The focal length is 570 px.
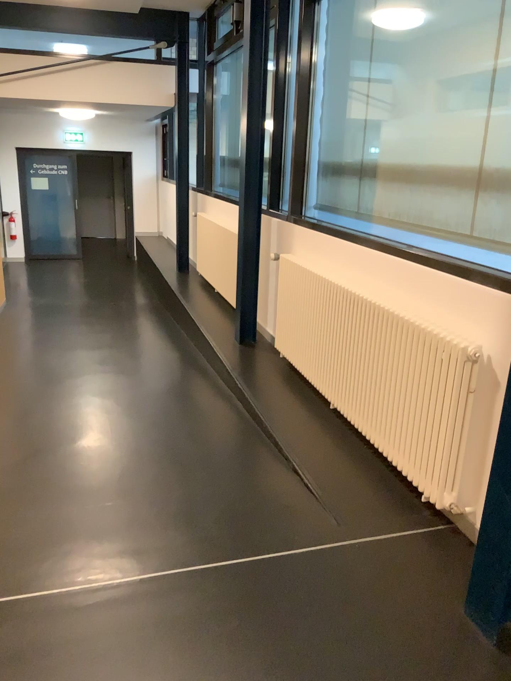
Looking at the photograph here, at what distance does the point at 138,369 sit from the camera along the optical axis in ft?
15.3

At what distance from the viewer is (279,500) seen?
2688 mm

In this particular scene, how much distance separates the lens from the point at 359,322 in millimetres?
3074

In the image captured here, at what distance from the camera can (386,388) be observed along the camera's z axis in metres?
2.83

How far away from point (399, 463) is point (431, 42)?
210 centimetres

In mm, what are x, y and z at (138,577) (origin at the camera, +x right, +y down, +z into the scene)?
(-434, 914, 2125)

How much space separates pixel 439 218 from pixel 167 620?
2209 mm

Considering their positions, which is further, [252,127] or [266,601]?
[252,127]

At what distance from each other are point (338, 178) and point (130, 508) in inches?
103

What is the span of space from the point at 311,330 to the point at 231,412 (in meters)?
0.78

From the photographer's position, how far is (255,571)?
218 centimetres

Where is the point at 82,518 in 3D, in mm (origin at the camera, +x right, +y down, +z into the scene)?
(-755, 816, 2494)

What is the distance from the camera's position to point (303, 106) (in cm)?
417

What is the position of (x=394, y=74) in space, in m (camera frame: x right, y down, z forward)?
(0.79, -1.47, 3.22)

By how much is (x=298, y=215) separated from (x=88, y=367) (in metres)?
2.11

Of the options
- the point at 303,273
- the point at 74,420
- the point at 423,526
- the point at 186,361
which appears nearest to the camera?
the point at 423,526

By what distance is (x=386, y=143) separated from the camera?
335cm

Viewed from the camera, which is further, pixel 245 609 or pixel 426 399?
pixel 426 399

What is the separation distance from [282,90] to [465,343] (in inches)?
110

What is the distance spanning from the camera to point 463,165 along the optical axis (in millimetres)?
2680

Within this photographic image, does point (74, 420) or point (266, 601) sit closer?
point (266, 601)

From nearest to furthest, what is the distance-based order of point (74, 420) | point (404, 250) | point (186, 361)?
point (404, 250)
point (74, 420)
point (186, 361)

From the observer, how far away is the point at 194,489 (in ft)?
9.14
